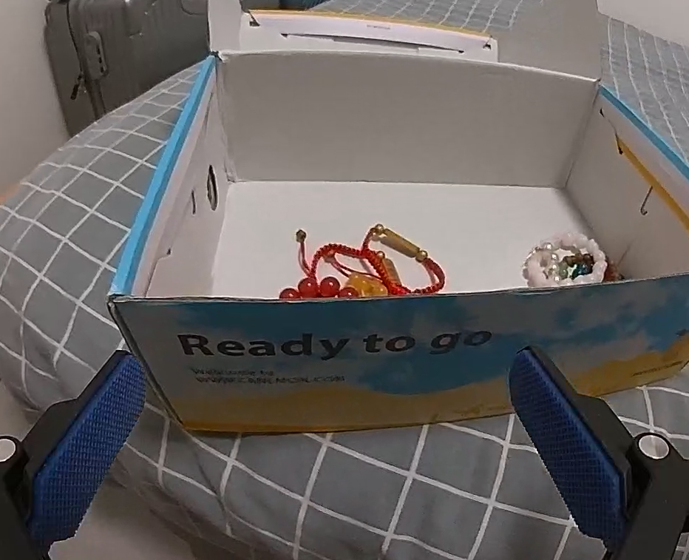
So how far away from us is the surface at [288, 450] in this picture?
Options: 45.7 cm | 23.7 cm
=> 23.7 cm
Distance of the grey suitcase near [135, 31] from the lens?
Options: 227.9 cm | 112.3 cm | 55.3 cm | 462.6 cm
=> 55.3 cm
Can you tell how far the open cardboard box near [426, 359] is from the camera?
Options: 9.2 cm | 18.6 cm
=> 18.6 cm
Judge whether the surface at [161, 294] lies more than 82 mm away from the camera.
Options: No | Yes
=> Yes
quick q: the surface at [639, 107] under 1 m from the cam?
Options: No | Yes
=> Yes
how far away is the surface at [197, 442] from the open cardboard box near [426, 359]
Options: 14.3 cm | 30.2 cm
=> 14.3 cm
